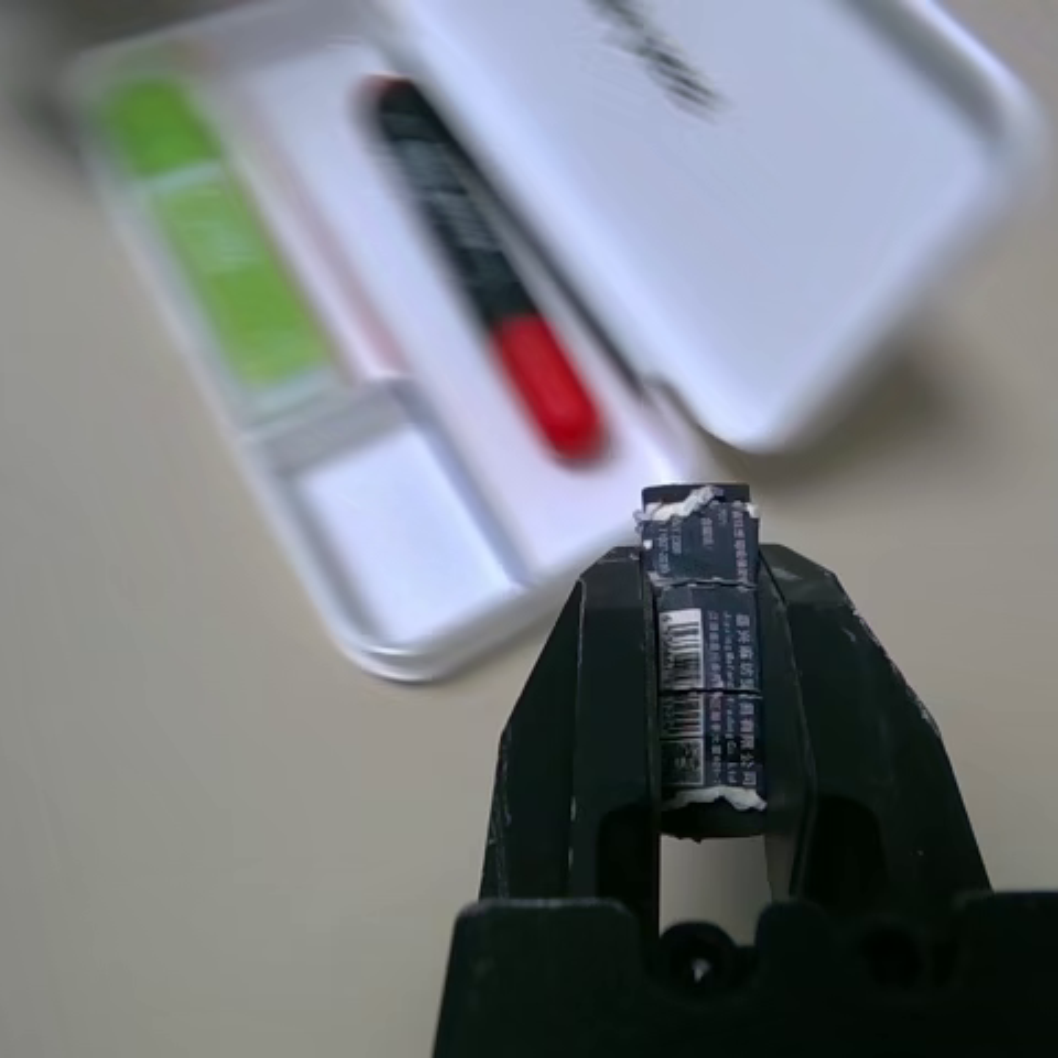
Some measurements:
Question: 4cm wide hole, the lime-green highlighter pass or not
1. Yes
2. No
Answer: 1

Question: I'd like the distance from the camera to the lime-green highlighter.
1. 20cm
2. 10cm
Answer: 1

